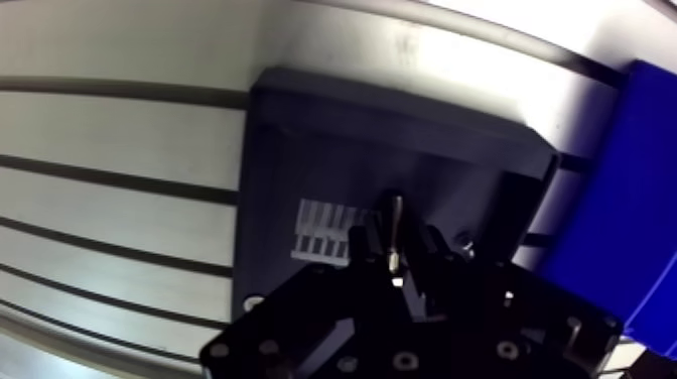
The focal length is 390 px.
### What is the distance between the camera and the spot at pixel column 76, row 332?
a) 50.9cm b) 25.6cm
b

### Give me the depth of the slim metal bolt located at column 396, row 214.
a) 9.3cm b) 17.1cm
b

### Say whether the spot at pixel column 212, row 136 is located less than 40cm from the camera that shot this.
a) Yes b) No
a

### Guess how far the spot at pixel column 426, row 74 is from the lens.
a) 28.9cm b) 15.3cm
b

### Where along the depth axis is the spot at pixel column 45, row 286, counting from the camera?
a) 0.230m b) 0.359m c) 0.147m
a

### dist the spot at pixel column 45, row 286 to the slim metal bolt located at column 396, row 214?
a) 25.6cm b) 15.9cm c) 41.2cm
a

